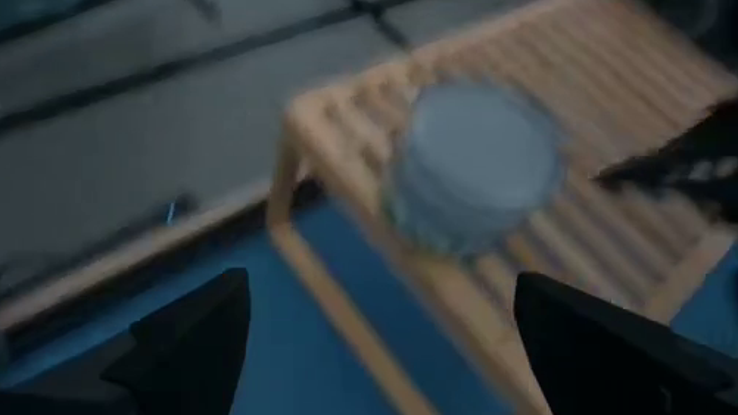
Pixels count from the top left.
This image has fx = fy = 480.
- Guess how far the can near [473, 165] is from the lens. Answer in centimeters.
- It's 24.2 cm away.
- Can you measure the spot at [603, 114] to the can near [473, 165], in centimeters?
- Estimated: 20.9 cm.
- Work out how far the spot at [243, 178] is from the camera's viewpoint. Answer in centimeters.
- Roughly 149.4 cm.
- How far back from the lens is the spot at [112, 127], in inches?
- 58.1 in, roughly.
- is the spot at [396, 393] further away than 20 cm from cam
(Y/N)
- Y.
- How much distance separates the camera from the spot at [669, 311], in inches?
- 11.9 in from the camera.
